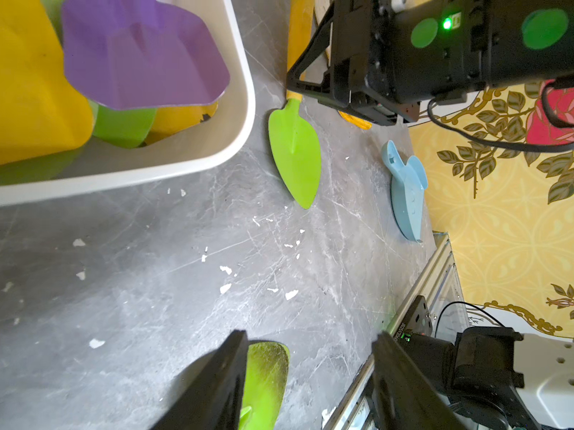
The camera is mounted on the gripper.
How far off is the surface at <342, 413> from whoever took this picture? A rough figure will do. By my estimate, the surface at <342, 413> is 27 cm from the camera.
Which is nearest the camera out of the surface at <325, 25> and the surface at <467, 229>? Of the surface at <325, 25> and the surface at <467, 229>, nearest the camera position is the surface at <325, 25>.
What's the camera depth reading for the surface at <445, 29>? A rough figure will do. Seen from the camera, the surface at <445, 29> lies at a depth of 13 cm.
